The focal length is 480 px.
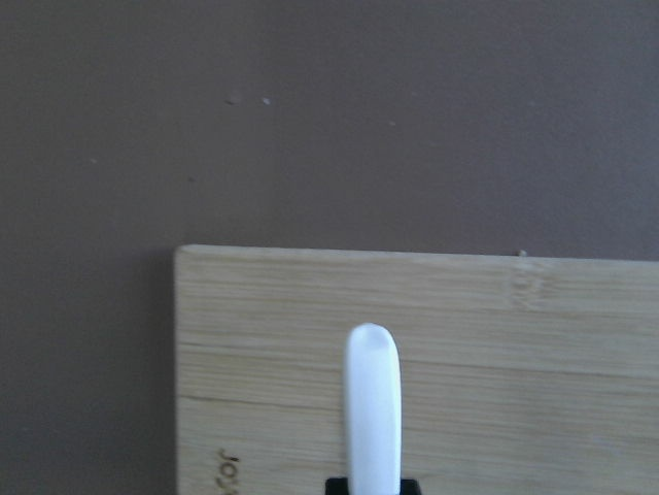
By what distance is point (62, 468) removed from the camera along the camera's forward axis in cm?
23.6

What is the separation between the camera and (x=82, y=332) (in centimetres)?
23.0

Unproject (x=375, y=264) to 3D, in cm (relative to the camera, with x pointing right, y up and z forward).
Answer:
(1.8, -0.7, 19.1)

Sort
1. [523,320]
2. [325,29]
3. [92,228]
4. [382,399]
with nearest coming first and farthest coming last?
[382,399] < [523,320] < [325,29] < [92,228]

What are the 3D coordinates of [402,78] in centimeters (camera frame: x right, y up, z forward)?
(3.0, 7.0, 20.1)

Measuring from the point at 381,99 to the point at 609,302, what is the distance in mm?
120

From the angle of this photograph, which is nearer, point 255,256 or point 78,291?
point 255,256

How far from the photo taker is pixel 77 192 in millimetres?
227

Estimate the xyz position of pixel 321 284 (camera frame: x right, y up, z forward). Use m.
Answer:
(-0.004, -0.016, 0.194)

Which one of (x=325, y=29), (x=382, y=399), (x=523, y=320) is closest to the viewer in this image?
(x=382, y=399)

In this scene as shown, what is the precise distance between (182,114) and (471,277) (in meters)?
0.145

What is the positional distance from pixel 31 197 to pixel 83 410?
0.107 meters

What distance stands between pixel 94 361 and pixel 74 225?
2.61 inches

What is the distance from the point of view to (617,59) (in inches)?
7.38

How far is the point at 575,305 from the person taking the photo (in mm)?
179

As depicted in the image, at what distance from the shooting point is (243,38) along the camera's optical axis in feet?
0.689

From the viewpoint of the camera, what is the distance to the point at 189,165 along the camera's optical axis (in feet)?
0.713

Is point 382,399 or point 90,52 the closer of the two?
point 382,399

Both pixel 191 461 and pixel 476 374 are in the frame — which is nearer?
pixel 476 374

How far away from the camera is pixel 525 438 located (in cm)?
18.5

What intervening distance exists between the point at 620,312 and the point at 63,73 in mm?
261

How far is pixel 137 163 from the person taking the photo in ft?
0.726

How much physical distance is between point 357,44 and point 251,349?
0.136 metres
